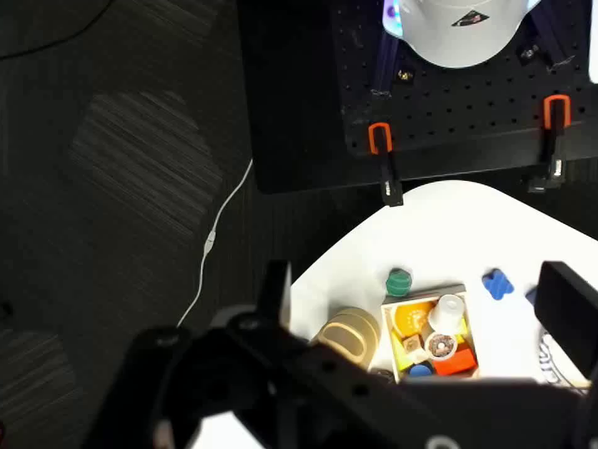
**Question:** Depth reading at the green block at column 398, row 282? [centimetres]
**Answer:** 69cm

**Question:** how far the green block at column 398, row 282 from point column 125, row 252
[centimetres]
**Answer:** 123cm

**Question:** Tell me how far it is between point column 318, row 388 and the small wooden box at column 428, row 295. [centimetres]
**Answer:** 63cm

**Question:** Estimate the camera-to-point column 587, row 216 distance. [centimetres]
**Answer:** 123cm

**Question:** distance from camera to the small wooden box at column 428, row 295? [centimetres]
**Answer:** 68cm

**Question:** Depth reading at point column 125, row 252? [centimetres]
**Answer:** 165cm

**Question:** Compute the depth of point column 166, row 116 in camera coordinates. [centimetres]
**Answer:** 158cm

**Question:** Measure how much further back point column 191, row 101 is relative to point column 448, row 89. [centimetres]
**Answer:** 99cm

